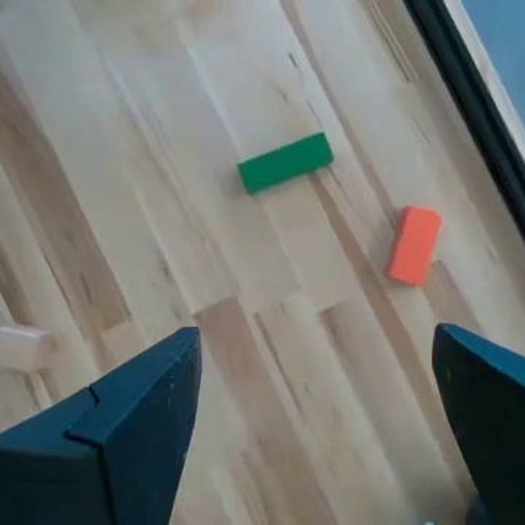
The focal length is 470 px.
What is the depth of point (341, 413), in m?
0.39
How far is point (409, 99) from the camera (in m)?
0.40
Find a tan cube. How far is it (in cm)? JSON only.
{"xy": [24, 344], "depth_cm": 35.4}
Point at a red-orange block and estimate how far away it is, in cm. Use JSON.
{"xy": [419, 228], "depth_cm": 38.0}
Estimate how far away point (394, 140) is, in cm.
39.7
